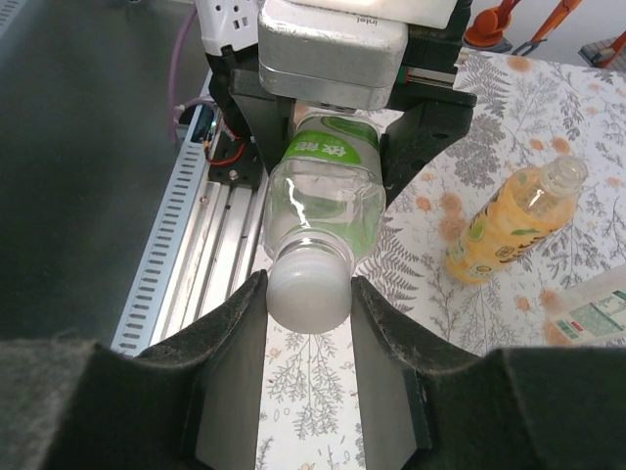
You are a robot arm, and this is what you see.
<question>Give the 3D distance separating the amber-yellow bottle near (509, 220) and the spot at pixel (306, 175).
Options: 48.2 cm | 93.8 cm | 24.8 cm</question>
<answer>24.8 cm</answer>
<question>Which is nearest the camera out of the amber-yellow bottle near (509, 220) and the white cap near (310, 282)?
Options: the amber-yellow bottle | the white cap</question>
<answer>the white cap</answer>
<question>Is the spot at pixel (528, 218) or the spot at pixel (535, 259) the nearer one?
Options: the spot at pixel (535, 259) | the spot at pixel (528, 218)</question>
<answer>the spot at pixel (528, 218)</answer>
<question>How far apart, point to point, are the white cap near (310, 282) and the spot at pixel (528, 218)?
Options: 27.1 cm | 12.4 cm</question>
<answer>27.1 cm</answer>
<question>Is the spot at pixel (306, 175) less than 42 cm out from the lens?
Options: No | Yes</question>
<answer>Yes</answer>
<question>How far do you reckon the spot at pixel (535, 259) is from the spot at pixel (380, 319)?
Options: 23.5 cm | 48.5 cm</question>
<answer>48.5 cm</answer>
